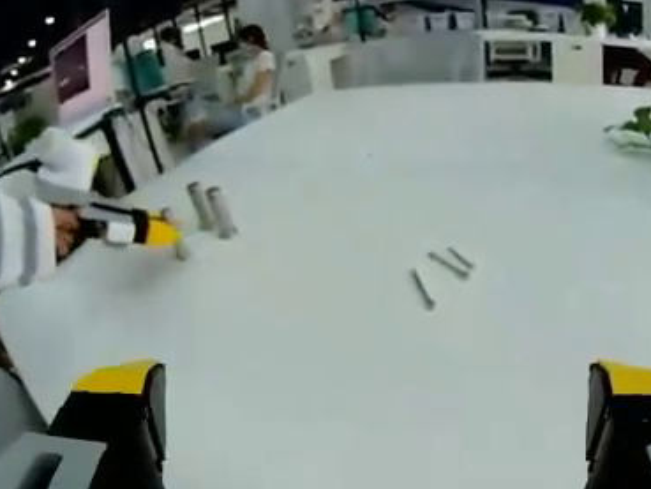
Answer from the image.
### How far away does the surface at (78,357) sit from the point where this was shot (mm)? Just the number.
317

### depth from camera for the surface at (235,285)
Report lengths in mm. Just the number.
378

### Work out how far the surface at (576,424) is from the camera's viewpoint. Report lengths in mm. Just the number.
171

### dist the surface at (514,442) to the surface at (235,285) (mm)? Just the number.
293

### Between the surface at (514,442) and the surface at (535,23), how much farther out is the latter (mm)? Just the number.
3493

### Find the distance between the surface at (558,452) and the surface at (576,424). Report lengths in mm. Just the number.
23

